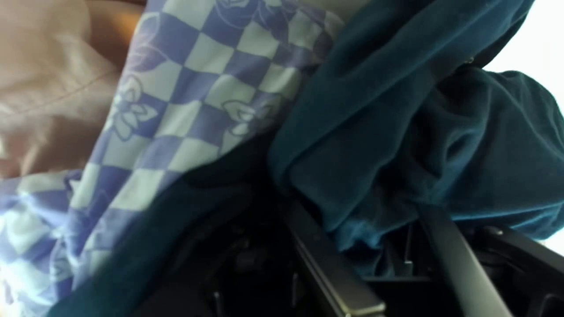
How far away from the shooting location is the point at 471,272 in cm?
8.9

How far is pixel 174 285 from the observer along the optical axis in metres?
0.084

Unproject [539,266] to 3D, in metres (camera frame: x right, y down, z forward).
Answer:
(0.083, 0.035, 0.105)

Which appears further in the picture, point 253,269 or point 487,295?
point 253,269

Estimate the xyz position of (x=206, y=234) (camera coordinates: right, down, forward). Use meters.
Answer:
(-0.025, 0.024, 0.106)

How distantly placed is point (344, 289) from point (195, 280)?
4.0 centimetres

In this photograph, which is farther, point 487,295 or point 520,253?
point 520,253

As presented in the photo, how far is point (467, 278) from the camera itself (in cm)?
8.6

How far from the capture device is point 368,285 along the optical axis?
2.89 inches

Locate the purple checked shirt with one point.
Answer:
(184, 97)

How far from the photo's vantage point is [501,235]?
0.389ft

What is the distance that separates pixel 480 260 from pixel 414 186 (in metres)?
0.032

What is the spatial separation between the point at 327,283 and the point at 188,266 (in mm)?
41

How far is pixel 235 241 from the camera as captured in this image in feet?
0.344

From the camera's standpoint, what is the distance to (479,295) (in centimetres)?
7.8

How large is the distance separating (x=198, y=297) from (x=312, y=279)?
0.095 ft

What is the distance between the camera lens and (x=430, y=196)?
12.1 cm
